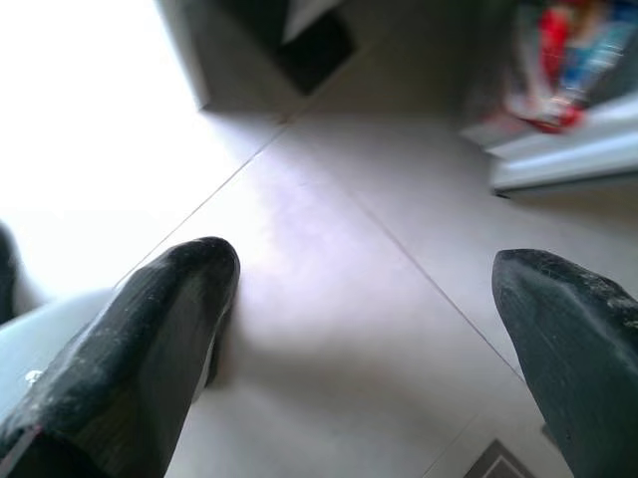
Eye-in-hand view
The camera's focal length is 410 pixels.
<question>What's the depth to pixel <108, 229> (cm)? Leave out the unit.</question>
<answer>59.2</answer>
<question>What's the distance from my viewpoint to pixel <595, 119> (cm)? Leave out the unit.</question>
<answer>40.5</answer>
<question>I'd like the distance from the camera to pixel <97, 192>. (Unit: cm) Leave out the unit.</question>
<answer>58.9</answer>
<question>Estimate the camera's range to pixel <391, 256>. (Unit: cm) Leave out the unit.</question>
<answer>65.7</answer>
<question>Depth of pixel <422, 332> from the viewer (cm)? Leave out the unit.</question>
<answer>66.5</answer>
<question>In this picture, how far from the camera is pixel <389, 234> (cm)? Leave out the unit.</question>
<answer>65.4</answer>
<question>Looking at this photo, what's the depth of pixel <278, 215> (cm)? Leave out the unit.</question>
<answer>63.0</answer>
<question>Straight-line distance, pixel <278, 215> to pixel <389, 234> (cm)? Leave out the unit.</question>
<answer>18.1</answer>
